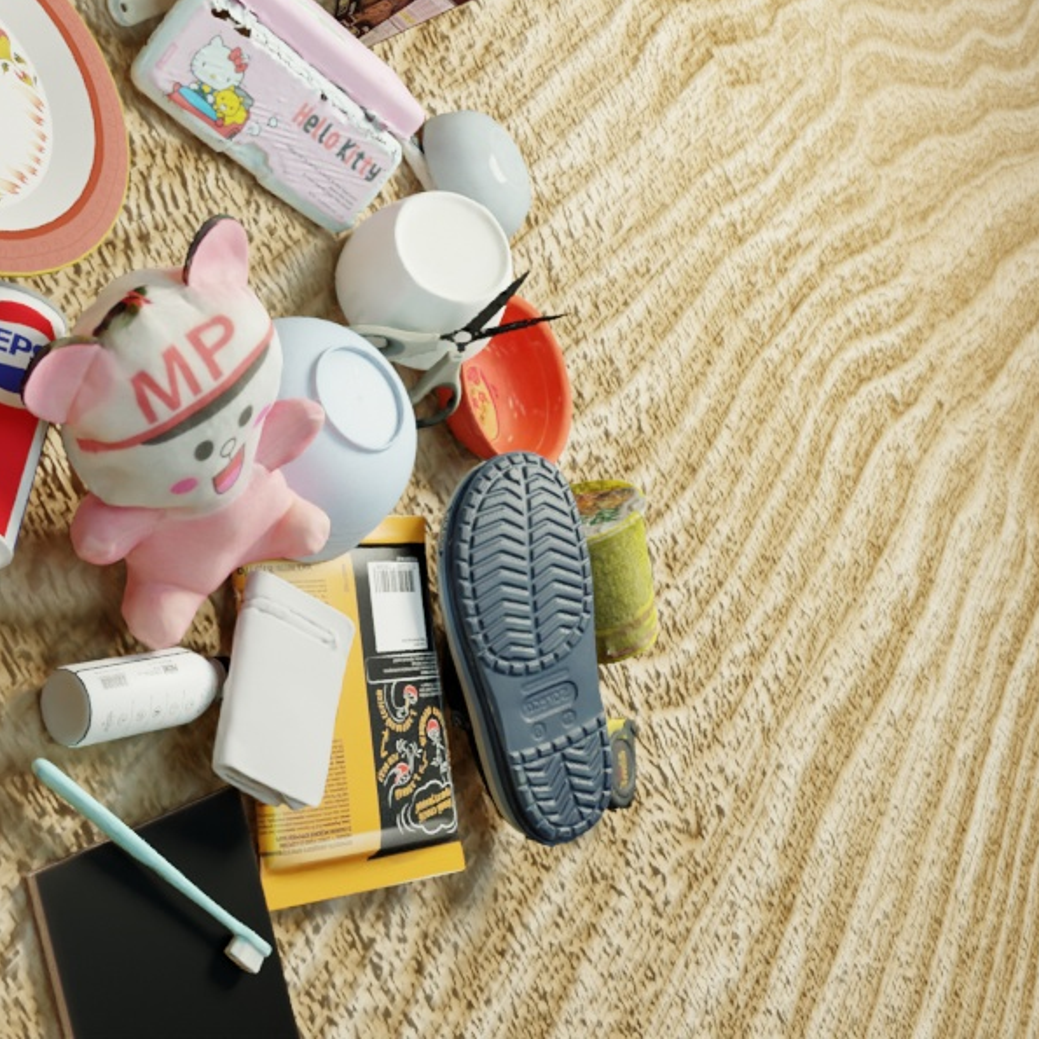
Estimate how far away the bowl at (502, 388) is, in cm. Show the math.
Edges: (555, 332), (461, 447)
Actual size across the view ≈ 10.4 cm
Size in pixels = √((555 − 461)² + (447 − 332)²) = 149 px
Focal length ≈ 1600 px
Distance from the camera = focal length × actual size / size in pixels = 1600 × 10.4 / 149 = 111.7 cm
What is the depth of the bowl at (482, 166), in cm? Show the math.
Edges: (420, 128), (532, 197)
Actual size across the view ≈ 9.5 cm
Size in pixels = √((532 − 420)² + (197 − 128)²) = 132 px
Distance from the camera = focal length × actual size / size in pixels = 1600 × 9.5 / 132 = 115.2 cm
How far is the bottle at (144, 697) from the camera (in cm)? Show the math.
Edges: (39, 711), (224, 679)
Actual size across the view ≈ 9.8 cm
Size in pixels = √((224 − 39)² + (711 − 679)²) = 188 px
Distance from the camera = focal length × actual size / size in pixels = 1600 × 9.8 / 188 = 83.4 cm
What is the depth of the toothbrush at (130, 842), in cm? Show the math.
Edges: (32, 769), (262, 963)
Actual size across the view ≈ 15.3 cm
Size in pixels = √((262 − 32)² + (963 − 769)²) = 301 px
Distance from the camera = focal length × actual size / size in pixels = 1600 × 15.3 / 301 = 81.3 cm
